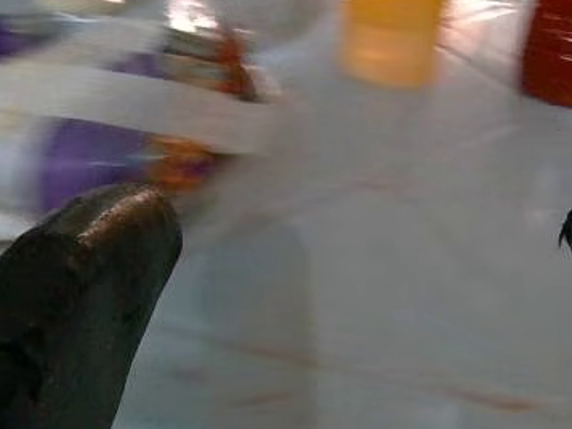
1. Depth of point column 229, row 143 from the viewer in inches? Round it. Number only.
8
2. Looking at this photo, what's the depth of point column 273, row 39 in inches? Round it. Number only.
13
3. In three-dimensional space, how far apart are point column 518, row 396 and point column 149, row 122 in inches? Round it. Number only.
5
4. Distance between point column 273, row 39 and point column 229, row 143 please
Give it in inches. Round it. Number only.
6
